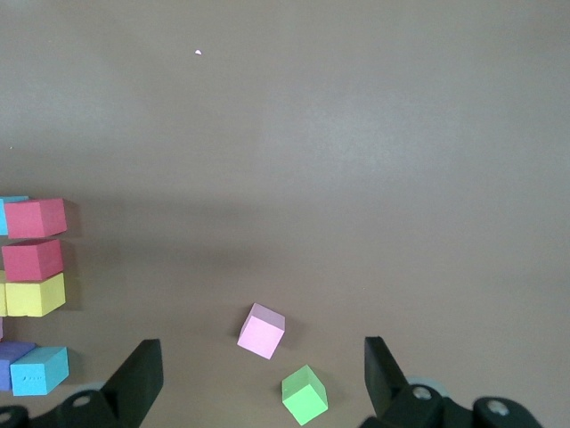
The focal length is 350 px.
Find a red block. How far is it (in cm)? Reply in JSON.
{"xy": [30, 260], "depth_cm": 56.7}
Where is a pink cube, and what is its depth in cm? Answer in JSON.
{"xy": [264, 327], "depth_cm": 58.2}
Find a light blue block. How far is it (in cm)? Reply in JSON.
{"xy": [42, 369], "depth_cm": 59.1}
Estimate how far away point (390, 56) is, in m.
0.569
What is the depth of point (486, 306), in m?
0.630
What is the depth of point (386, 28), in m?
0.562
